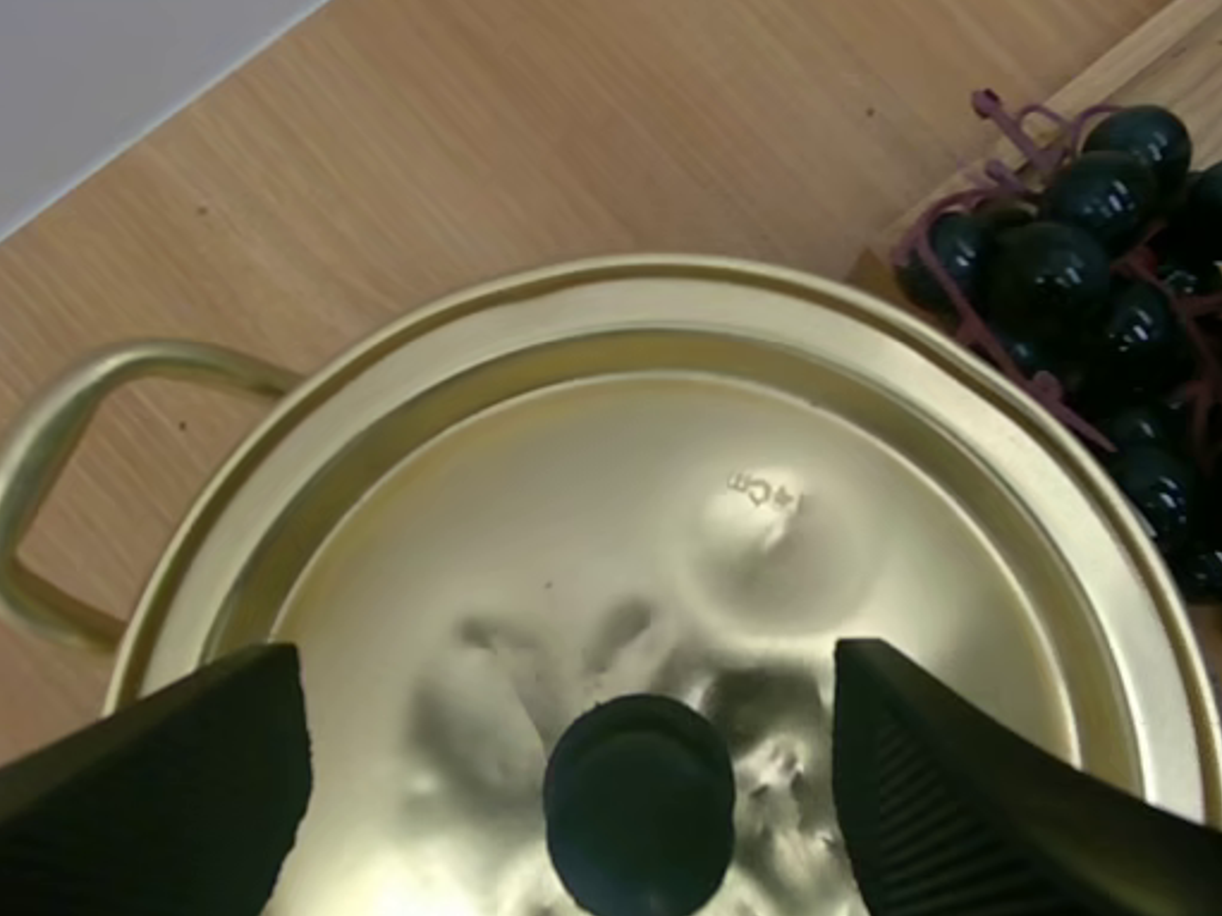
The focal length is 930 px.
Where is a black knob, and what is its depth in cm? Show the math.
Pixel: (639, 807)
Opposite edges: (544, 811), (732, 811)
Span in the image = 732 − 544 = 188 px
Actual span ≈ 2.4 cm
Depth = focal length × actual span ÷ span in the image = 930 × 2.4 ÷ 188 = 11.9 cm
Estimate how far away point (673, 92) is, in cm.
23.9
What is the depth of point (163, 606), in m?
0.147
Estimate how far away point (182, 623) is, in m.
0.147
